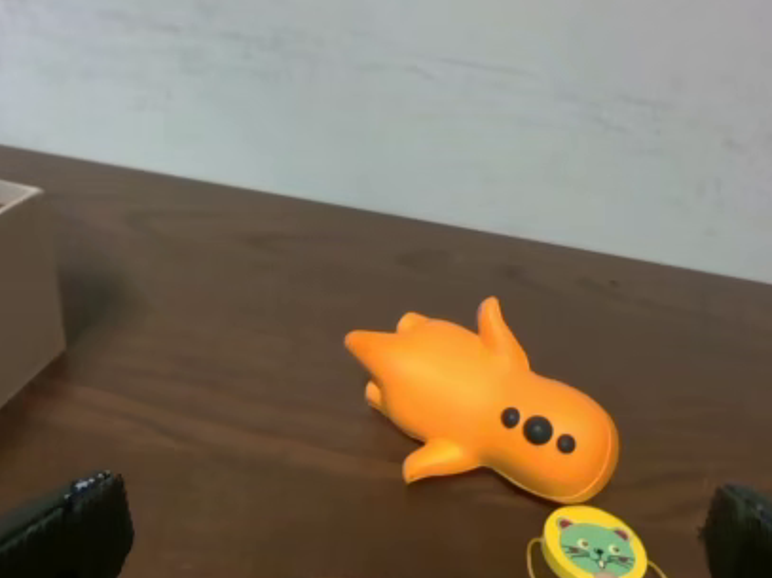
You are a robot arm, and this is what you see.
Seen in this image, does the orange toy located at (499, 417) lie left or right of the gripper?
a: left b: right

b

Does a forward translation of 6in leave the gripper's fingertips short of the point level with the orange toy located at (499, 417)?
a: No b: Yes

b

